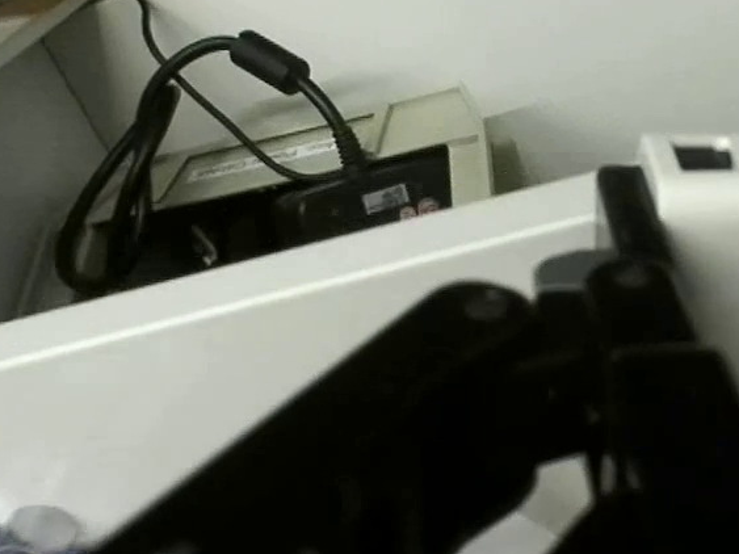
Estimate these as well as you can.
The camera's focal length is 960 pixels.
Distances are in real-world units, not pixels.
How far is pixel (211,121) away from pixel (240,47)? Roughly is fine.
8 cm
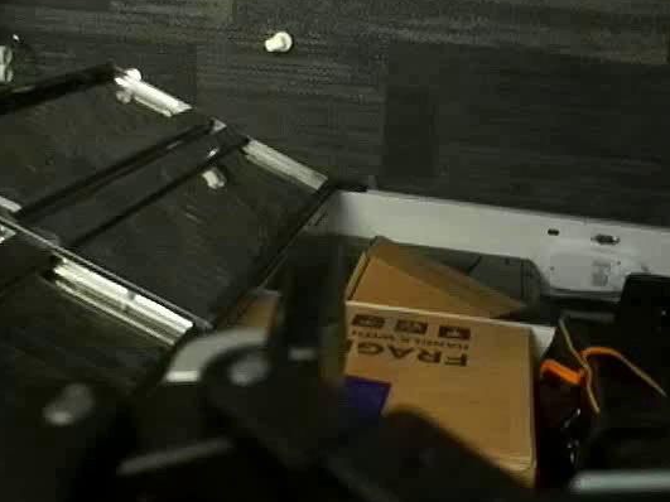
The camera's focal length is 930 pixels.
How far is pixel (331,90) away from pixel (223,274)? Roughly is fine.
78 cm
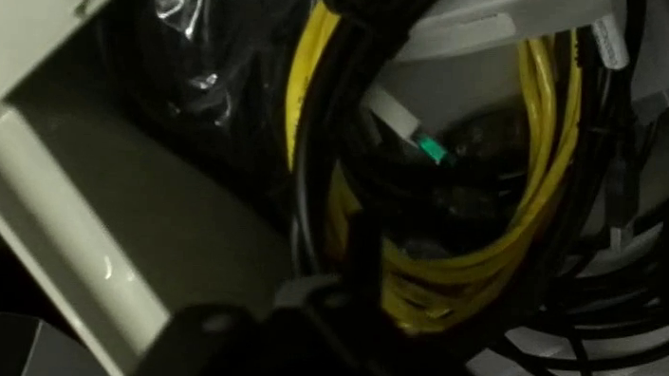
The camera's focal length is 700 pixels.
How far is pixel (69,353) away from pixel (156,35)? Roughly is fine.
15 cm
